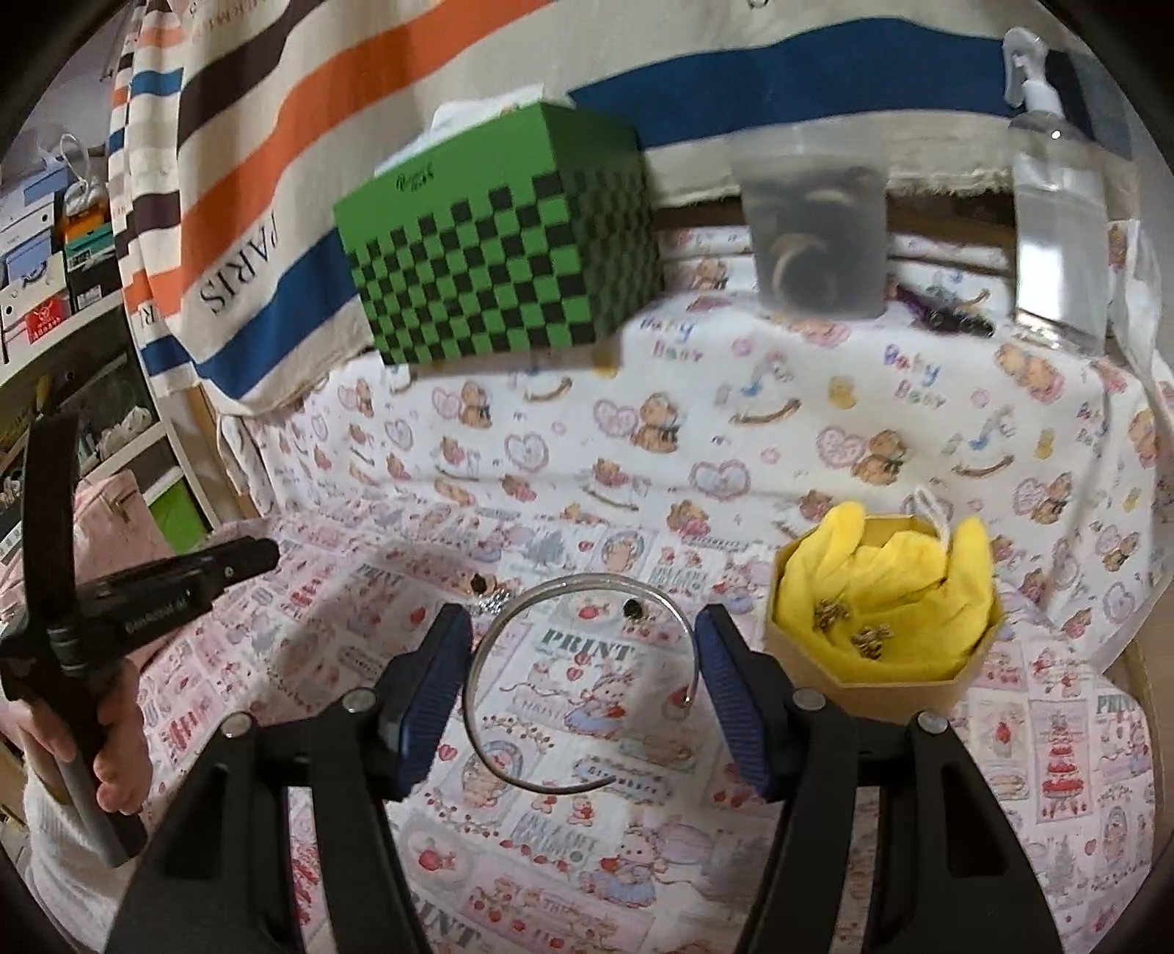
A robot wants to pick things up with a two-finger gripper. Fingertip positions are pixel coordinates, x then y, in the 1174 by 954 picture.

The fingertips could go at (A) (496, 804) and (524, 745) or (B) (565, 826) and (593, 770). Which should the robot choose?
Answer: A

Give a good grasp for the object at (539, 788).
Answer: [[500, 802], [527, 751]]

